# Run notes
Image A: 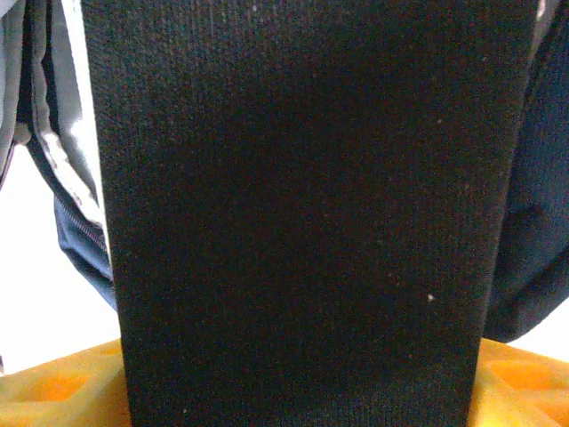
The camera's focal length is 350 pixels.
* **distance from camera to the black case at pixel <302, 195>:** 53 millimeters
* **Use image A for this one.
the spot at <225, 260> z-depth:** 55 millimeters
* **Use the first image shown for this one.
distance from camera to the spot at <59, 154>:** 175 millimeters
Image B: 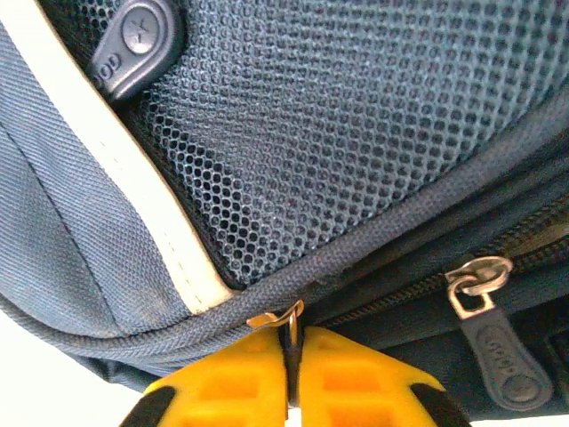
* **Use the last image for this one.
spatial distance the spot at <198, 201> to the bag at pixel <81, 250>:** 42 millimeters
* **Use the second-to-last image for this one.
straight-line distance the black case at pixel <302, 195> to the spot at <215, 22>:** 27 millimeters
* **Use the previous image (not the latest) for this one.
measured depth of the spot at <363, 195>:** 53 millimeters
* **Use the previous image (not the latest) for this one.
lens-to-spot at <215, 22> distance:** 47 millimeters
